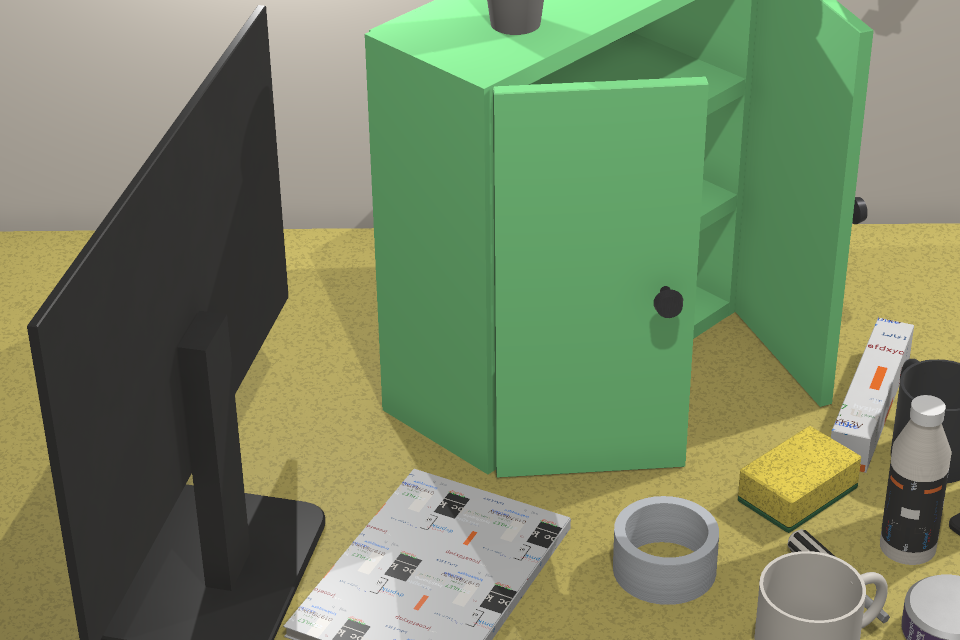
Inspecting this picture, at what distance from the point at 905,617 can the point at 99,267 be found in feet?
2.553

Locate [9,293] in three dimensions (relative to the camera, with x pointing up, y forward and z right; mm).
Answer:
(30, 2277, -526)

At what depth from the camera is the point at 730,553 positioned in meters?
1.908

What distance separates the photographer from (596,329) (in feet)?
6.252

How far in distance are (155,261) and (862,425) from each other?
0.745m

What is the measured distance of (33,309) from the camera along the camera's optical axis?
2250 millimetres

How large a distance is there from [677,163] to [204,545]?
545 mm

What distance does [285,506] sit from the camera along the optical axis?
1954 millimetres

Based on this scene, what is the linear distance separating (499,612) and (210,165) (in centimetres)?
47.4

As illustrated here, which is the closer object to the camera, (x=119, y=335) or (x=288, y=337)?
(x=119, y=335)

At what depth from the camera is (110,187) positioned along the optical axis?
7.707 ft

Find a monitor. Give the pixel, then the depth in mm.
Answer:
(173, 381), 1714 mm

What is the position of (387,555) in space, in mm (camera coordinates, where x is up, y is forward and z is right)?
(-219, 1890, -86)

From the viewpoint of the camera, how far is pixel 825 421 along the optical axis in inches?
81.53

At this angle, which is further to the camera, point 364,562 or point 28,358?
point 28,358

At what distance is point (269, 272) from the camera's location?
1.942 metres

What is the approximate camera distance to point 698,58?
6.870ft

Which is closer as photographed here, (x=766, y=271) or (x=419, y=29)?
(x=419, y=29)
